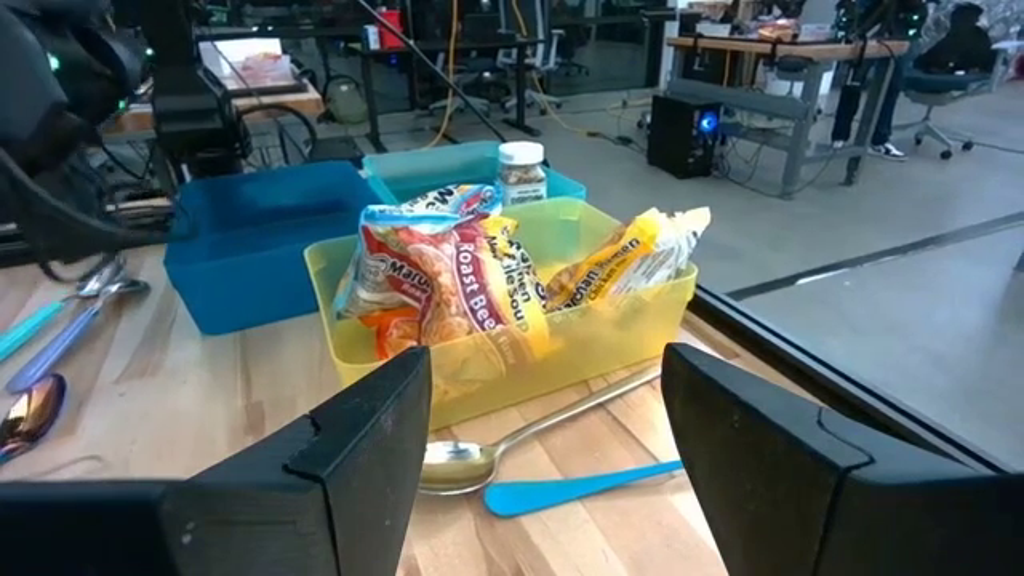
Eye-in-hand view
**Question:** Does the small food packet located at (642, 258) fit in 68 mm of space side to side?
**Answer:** yes

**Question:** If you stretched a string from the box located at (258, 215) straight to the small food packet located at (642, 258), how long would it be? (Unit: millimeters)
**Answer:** Somewhere around 496 mm.

